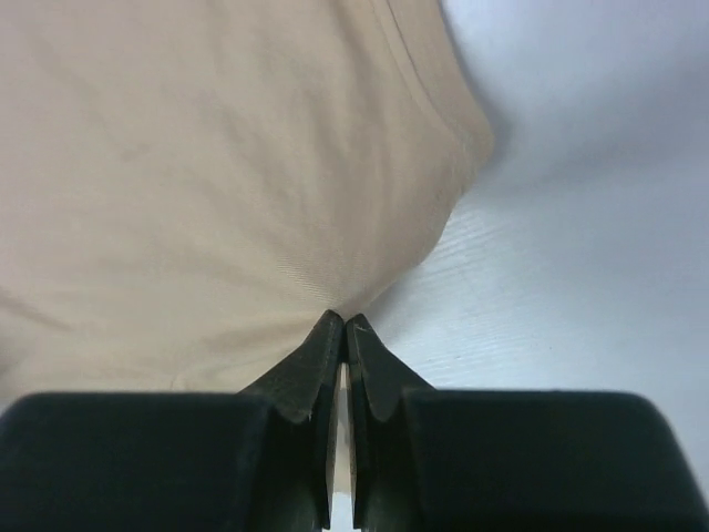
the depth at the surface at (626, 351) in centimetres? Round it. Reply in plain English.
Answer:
20 centimeters or so.
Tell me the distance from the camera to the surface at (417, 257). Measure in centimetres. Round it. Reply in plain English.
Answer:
I'd estimate 21 centimeters.
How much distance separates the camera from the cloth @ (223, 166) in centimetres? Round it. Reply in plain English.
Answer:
Approximately 22 centimeters.
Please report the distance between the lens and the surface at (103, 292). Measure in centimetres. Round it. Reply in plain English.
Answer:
I'd say 29 centimeters.
